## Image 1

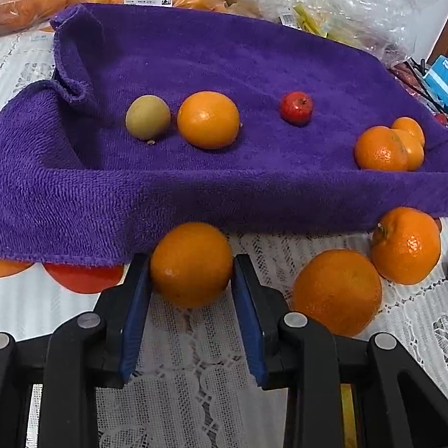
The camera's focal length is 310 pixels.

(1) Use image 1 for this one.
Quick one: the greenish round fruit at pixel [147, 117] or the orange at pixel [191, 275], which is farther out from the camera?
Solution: greenish round fruit
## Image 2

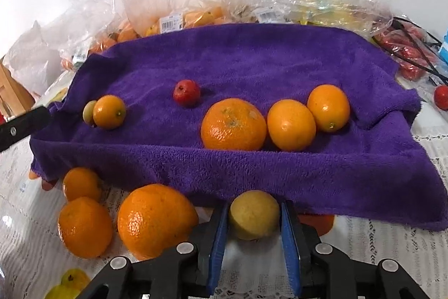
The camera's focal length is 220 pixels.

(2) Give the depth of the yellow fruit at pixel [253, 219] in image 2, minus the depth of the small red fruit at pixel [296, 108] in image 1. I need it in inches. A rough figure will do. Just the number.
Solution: -4
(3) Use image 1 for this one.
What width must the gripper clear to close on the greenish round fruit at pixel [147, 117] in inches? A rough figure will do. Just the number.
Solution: 1
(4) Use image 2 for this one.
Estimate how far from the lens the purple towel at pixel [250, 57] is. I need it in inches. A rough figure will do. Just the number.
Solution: 10
